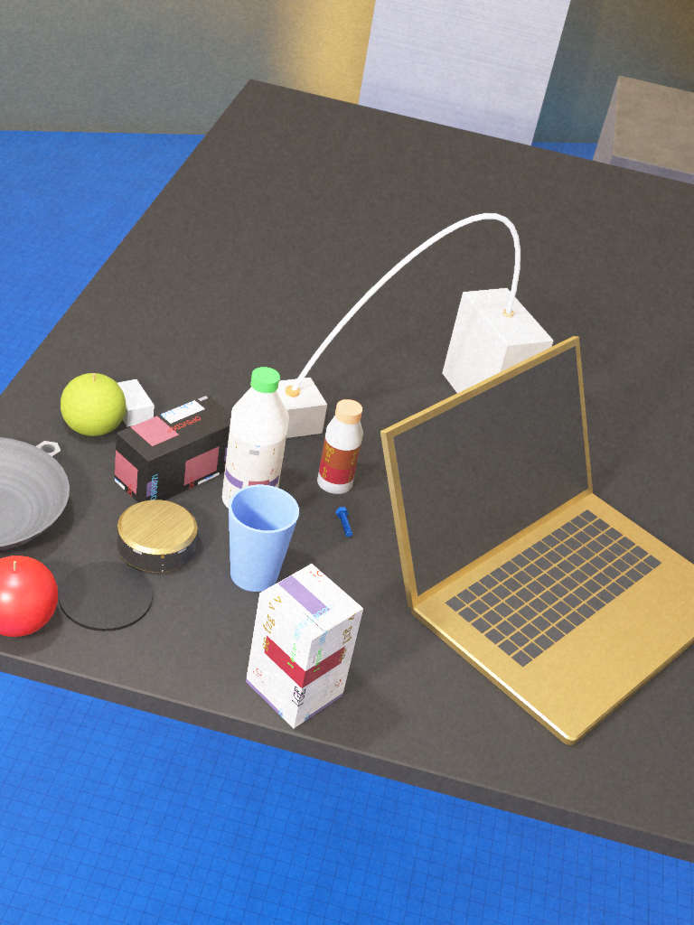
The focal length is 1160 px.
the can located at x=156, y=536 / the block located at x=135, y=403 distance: 0.24 m
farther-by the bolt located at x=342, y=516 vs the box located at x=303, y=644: 0.30 m
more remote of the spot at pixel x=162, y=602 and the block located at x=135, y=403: the block located at x=135, y=403
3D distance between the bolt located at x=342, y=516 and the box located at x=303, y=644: 0.32 m
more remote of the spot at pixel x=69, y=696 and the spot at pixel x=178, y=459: the spot at pixel x=69, y=696
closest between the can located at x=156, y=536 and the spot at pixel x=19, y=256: the can located at x=156, y=536
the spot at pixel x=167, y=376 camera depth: 1.51 m
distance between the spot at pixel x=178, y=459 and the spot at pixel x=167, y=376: 0.24 m
